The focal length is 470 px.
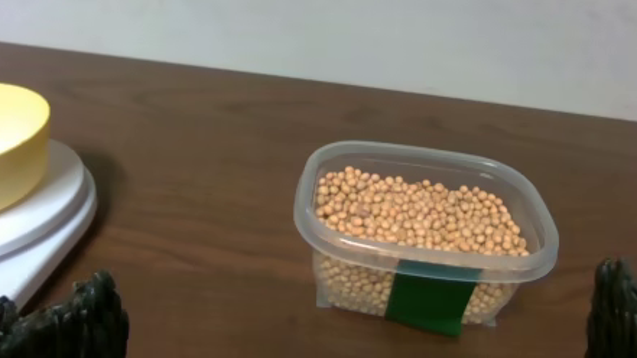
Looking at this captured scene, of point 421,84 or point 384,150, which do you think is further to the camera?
point 421,84

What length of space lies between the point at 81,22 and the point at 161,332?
1.527 feet

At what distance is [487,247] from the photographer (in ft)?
0.950

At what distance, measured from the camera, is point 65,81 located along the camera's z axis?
56.0cm

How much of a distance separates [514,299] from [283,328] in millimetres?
163

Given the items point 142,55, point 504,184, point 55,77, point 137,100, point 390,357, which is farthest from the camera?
point 142,55

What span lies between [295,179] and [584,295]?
24.8 cm

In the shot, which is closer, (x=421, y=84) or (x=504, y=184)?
(x=504, y=184)

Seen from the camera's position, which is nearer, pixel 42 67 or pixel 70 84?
pixel 70 84

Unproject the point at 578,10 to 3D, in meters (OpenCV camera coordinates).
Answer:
(0.320, -0.207, 0.544)

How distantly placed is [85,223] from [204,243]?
0.262 ft

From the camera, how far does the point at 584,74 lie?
0.587 meters

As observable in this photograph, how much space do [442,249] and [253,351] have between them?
12.7cm

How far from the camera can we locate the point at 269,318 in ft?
0.979

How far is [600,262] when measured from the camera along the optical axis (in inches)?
14.50

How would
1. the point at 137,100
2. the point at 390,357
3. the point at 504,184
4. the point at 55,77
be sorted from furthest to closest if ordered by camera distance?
the point at 55,77 → the point at 137,100 → the point at 504,184 → the point at 390,357

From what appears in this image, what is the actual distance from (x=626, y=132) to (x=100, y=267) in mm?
614

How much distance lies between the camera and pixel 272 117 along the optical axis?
0.520 meters

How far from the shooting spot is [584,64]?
0.580m

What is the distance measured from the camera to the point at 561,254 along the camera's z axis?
1.215ft

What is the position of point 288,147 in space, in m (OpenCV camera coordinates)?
(-0.029, -0.031, 0.470)

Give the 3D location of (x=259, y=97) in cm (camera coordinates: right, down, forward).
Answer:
(-7.0, -9.8, 56.0)

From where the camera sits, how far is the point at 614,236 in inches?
15.64
